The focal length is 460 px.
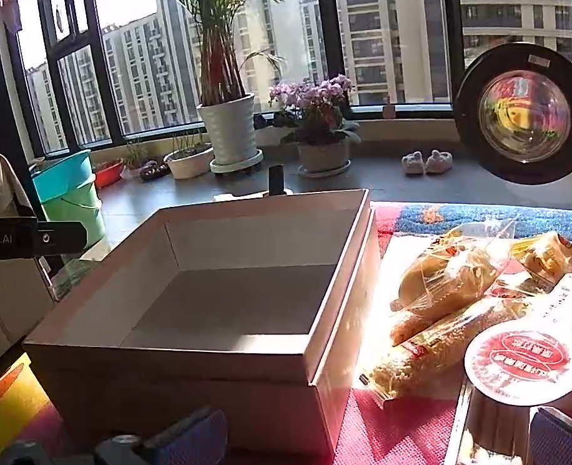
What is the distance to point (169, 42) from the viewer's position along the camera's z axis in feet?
10.22

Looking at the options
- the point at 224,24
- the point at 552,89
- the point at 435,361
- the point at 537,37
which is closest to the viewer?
the point at 435,361

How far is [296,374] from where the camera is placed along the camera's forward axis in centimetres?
19.5

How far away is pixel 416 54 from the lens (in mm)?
2359

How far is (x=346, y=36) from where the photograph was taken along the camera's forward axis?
2504 mm

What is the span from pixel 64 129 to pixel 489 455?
4.54 m

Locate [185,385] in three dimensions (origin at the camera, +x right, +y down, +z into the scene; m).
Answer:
(-0.052, 0.073, 0.218)

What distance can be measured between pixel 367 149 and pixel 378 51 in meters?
0.57

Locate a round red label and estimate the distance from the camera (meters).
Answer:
[524,365], 0.193 meters

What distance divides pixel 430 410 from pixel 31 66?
15.507 ft

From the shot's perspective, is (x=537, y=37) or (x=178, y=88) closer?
(x=537, y=37)

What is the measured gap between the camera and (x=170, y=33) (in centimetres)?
308.0

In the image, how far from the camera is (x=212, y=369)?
0.21m

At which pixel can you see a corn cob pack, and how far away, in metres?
(433, 359), 0.240 metres

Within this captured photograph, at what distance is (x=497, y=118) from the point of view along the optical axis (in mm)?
1517

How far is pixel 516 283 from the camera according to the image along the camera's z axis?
10.85 inches

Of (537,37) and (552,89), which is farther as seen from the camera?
(537,37)

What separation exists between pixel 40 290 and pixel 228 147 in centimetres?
139.7

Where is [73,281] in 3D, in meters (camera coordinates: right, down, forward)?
(-0.942, 0.181, 1.901)

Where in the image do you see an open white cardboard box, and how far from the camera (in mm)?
[182, 359], 214 mm
